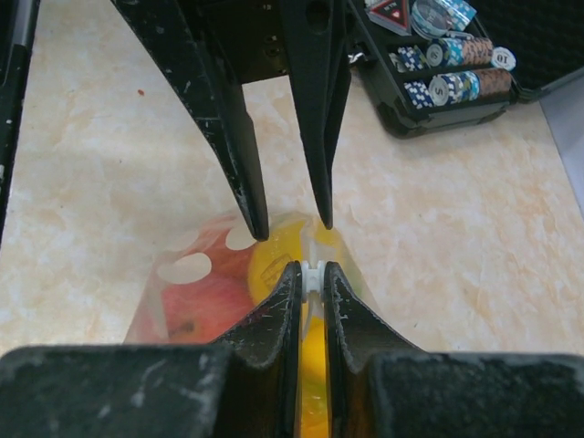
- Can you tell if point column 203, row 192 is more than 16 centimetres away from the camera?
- yes
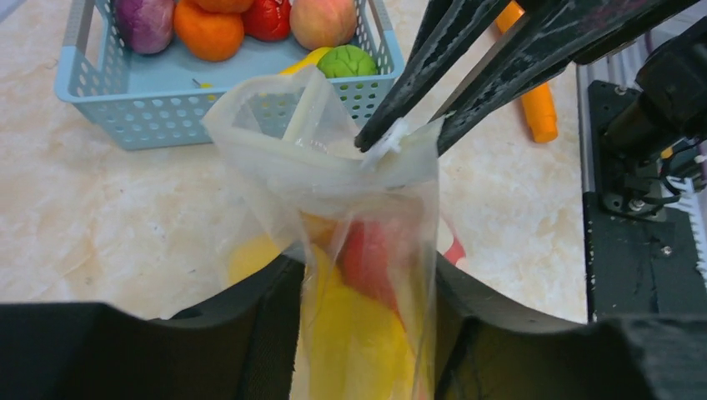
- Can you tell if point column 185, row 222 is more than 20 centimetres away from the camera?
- yes
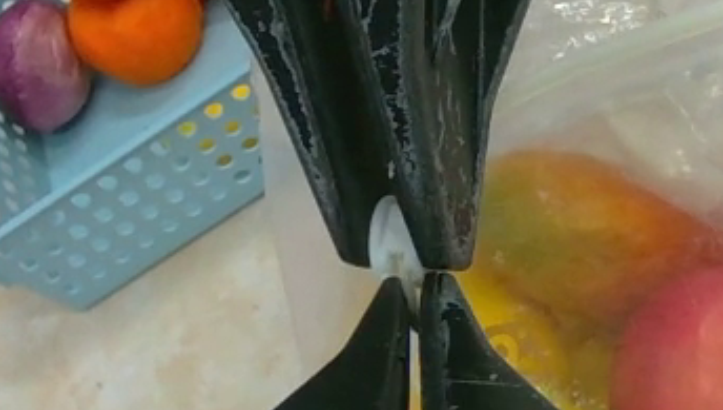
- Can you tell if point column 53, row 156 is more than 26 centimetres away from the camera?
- yes
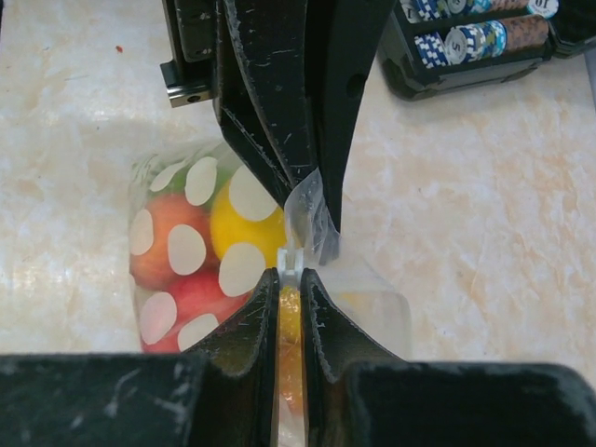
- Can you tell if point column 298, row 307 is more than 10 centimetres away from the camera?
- yes
